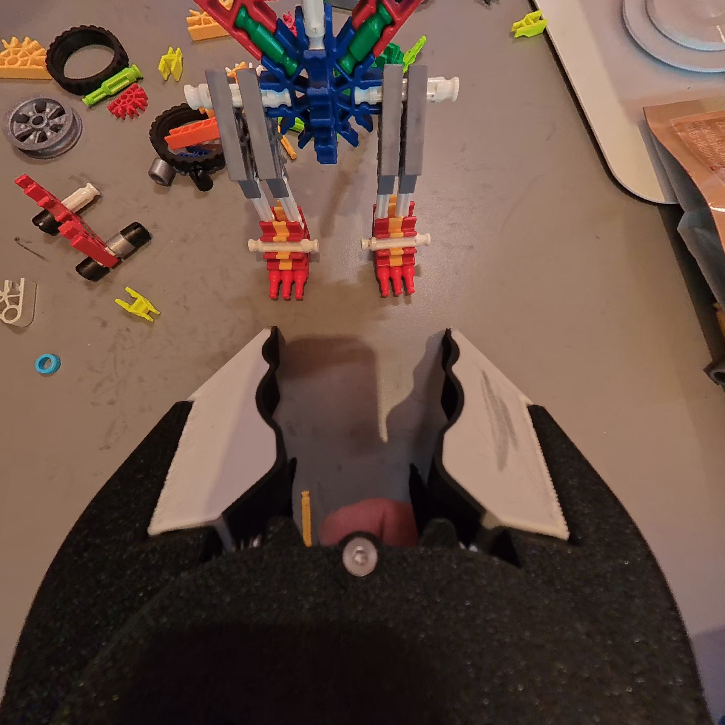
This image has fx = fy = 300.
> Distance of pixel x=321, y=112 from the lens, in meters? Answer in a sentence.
It's about 0.090 m away.
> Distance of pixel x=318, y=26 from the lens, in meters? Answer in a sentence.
It's about 0.081 m away.
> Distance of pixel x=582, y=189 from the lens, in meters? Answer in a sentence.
It's about 0.167 m away.
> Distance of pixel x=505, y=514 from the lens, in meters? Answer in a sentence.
It's about 0.062 m away.
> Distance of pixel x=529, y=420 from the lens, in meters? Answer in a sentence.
It's about 0.085 m away.
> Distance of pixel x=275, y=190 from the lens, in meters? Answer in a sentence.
It's about 0.118 m away.
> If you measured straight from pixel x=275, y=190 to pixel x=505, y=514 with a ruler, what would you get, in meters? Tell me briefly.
About 0.129 m.
